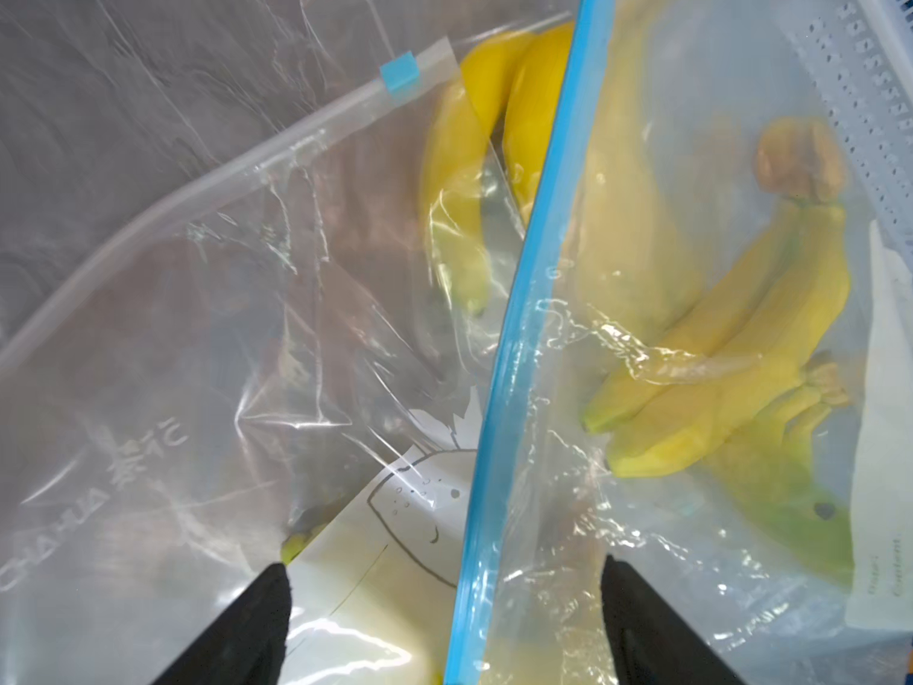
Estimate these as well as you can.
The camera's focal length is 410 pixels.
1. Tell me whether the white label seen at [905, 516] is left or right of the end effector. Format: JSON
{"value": "right"}
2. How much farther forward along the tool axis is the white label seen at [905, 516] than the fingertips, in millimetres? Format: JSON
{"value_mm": 49}
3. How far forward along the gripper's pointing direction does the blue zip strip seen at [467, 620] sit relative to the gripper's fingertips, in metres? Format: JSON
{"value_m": 0.018}
